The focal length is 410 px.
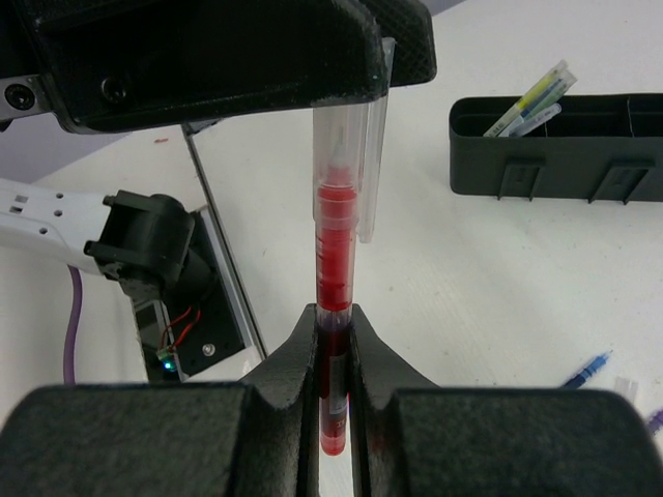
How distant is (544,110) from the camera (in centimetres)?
33.4

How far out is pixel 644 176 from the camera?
376 millimetres

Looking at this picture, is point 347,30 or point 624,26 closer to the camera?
point 347,30

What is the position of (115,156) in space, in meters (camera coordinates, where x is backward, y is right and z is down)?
(-0.596, -0.331, -0.145)

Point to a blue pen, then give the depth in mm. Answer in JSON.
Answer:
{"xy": [586, 369], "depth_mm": 360}

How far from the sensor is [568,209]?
1.416 ft

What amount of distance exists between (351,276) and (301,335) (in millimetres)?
23

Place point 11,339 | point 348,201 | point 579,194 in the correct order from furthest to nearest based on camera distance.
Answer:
point 11,339 → point 579,194 → point 348,201

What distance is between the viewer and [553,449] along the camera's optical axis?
0.03 meters

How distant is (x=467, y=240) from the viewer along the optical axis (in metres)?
0.44

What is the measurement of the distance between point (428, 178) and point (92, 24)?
1.415 feet

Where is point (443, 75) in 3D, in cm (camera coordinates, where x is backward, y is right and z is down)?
(-54.9, 14.1, -24.4)

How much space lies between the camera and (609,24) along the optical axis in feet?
1.73

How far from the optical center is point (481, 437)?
0.102ft

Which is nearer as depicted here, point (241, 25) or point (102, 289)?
point (241, 25)

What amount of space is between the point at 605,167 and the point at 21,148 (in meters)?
0.72

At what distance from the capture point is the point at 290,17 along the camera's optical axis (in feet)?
0.23

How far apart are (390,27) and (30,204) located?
14.17 inches
